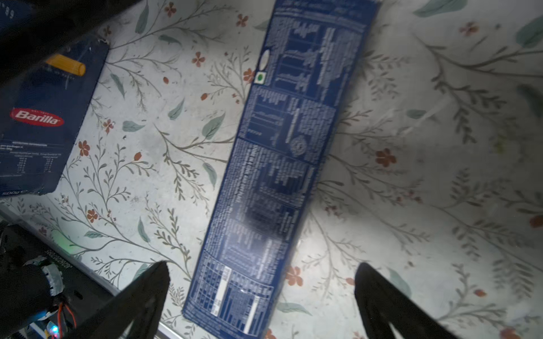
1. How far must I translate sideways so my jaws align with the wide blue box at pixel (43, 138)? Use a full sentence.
Centering the tool tip on the wide blue box at pixel (43, 138) calls for a sideways translation of 9.4 inches to the left.
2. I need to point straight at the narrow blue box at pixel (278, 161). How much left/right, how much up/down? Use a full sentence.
The planar move that aligns the end effector with the narrow blue box at pixel (278, 161) is 0.4 inches to the right and 1.1 inches up.
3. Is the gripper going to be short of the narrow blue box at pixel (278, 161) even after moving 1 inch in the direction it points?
Yes
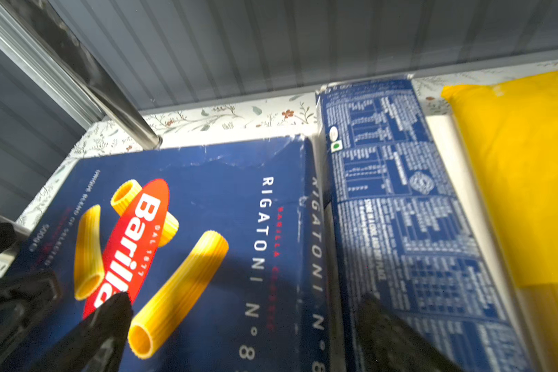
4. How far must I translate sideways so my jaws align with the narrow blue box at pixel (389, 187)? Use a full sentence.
Centering the tool tip on the narrow blue box at pixel (389, 187) calls for a sideways translation of 3.5 inches to the right.
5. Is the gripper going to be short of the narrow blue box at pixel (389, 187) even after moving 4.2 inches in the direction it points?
No
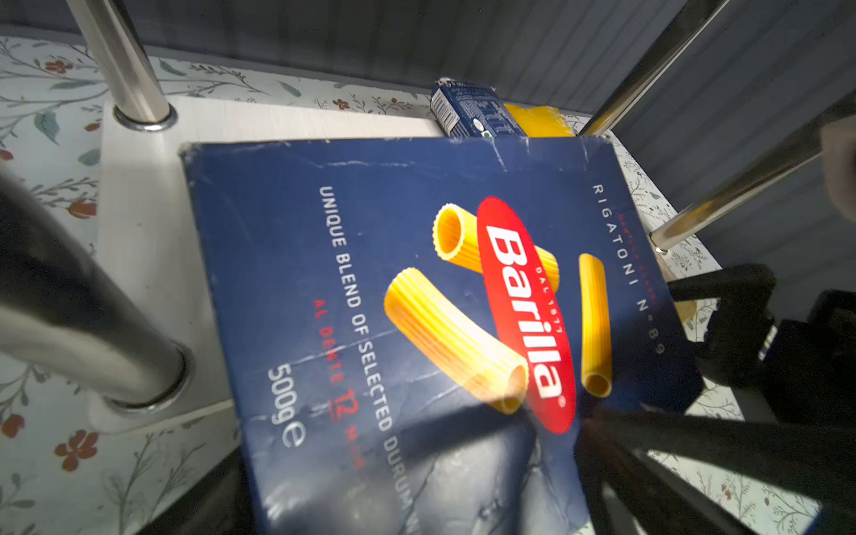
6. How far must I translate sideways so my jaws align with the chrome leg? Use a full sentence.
Centering the tool tip on the chrome leg calls for a sideways translation of 6.4 inches to the left.
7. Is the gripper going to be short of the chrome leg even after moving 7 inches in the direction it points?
No
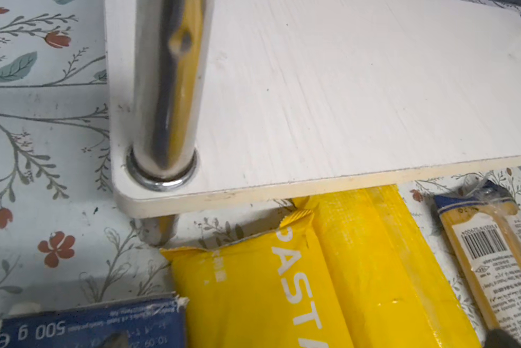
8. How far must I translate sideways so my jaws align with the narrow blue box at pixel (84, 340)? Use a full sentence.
Centering the tool tip on the narrow blue box at pixel (84, 340) calls for a sideways translation of 3.4 inches to the left.
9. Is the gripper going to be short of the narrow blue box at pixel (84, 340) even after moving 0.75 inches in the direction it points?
Yes
